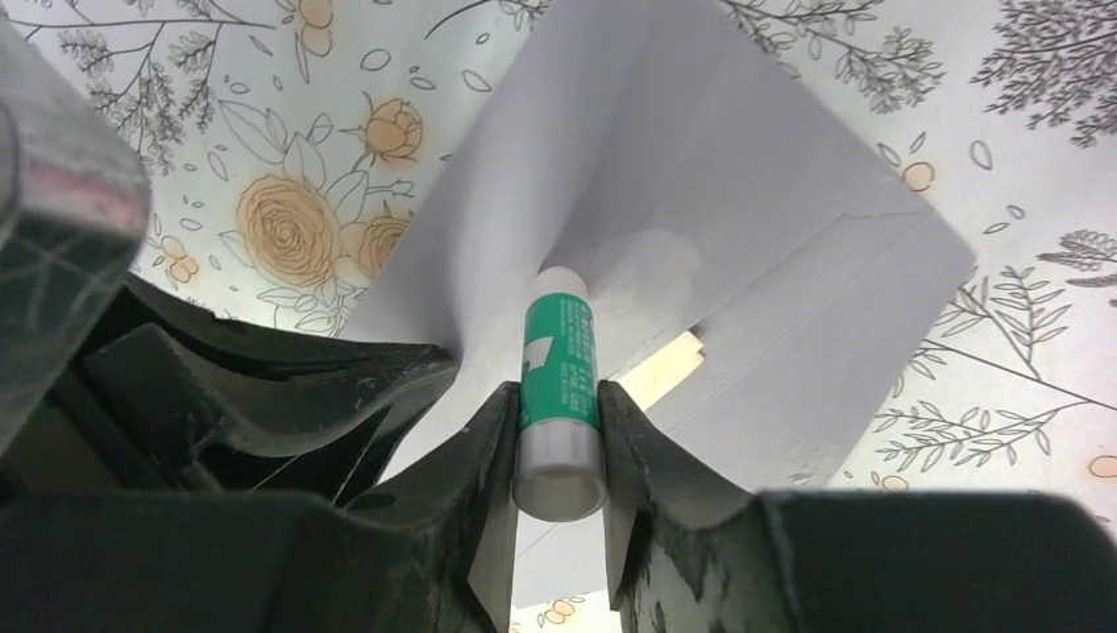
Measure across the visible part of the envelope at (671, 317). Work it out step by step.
True size: about 15.3 cm
Edges: (446, 171), (856, 438)
Size in the image = sqrt((856 - 446)^2 + (438 - 171)^2) = 489 px
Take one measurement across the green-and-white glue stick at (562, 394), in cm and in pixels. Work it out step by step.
True size: about 1.7 cm
Edges: (520, 394), (596, 394)
Size in the image = 596 - 520 = 76 px
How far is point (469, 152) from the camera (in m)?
0.168
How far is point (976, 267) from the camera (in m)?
0.151
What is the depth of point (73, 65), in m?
0.186
